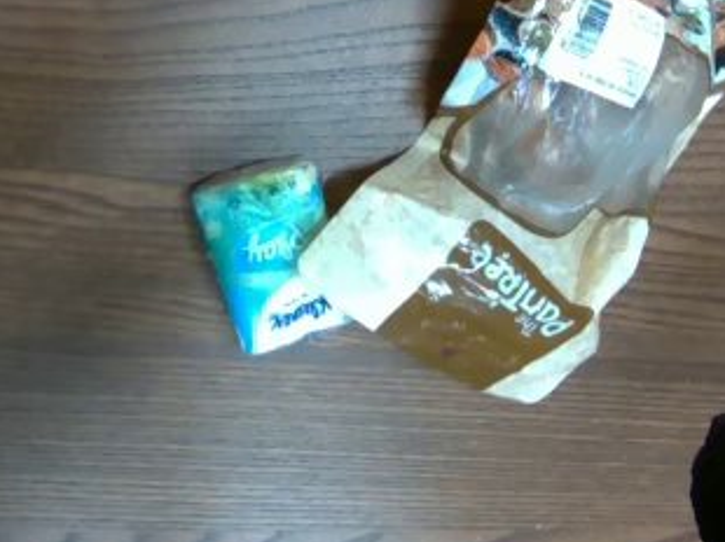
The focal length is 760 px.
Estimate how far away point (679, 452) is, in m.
0.391
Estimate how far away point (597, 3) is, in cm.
28.6
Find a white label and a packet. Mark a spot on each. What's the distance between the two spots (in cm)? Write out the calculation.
White label: at (599, 57), depth ≈ 29.5 cm
Packet: at (475, 253), depth ≈ 30.5 cm
Gap across the image ≈ 9.0 cm
Depth gap = 30.5 − 29.5 = 1.0 cm
Total distance = √(gap across the image² + depth gap²) = √(9.0² + 1.0²) = 9.1 cm
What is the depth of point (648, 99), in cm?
31.2
